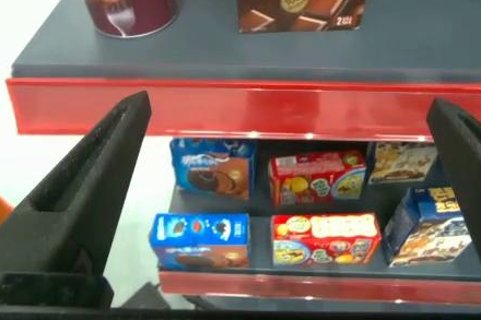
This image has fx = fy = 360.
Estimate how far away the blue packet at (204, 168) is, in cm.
59.7
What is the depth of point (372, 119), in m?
0.24
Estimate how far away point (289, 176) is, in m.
0.56
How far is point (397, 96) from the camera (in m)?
0.23
